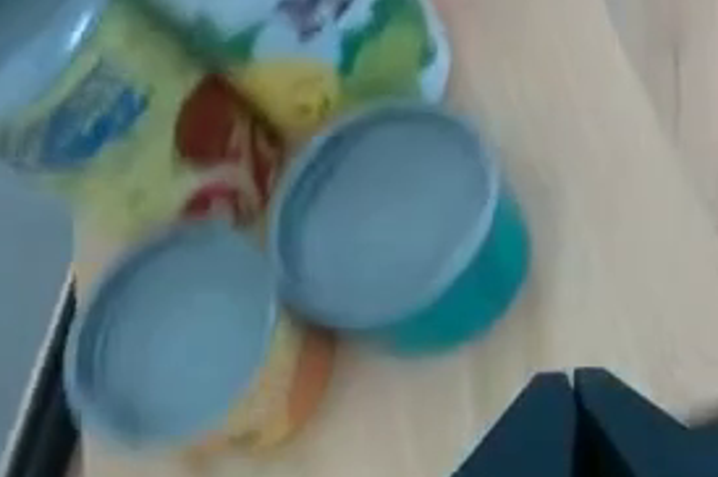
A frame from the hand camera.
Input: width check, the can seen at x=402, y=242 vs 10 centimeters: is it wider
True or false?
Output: false
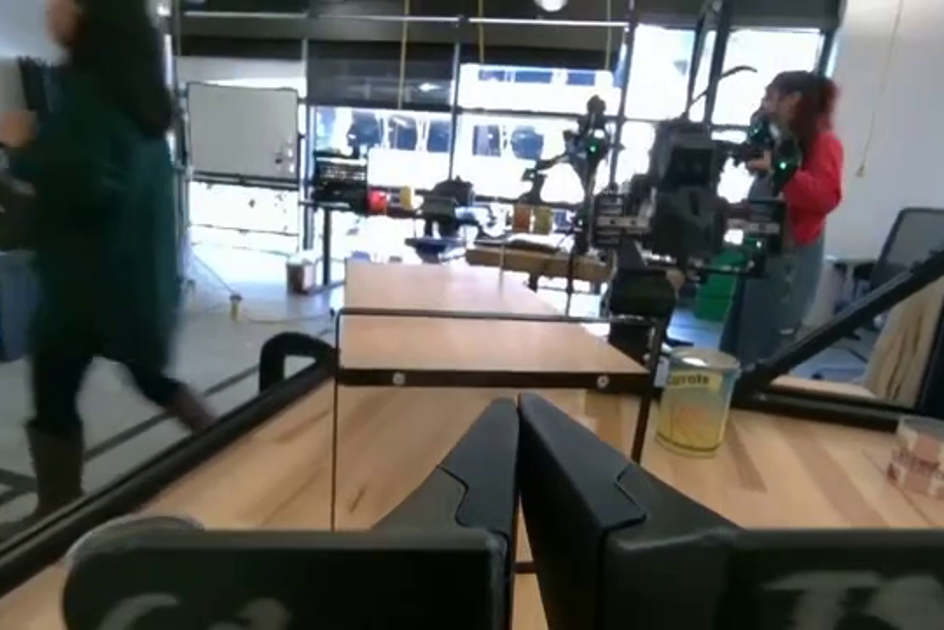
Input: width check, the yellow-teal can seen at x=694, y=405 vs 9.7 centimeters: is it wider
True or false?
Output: false
